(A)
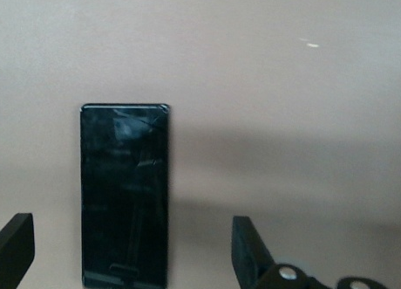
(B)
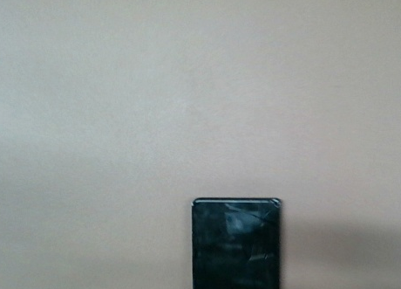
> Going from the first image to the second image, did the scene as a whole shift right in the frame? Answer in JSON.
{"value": "yes"}
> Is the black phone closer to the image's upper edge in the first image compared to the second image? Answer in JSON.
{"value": "yes"}
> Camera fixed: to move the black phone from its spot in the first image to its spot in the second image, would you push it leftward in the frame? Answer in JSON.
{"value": "no"}
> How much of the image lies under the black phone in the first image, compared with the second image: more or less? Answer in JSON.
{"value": "more"}
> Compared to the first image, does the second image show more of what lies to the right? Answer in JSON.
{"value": "no"}
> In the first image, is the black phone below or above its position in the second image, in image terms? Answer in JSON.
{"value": "above"}
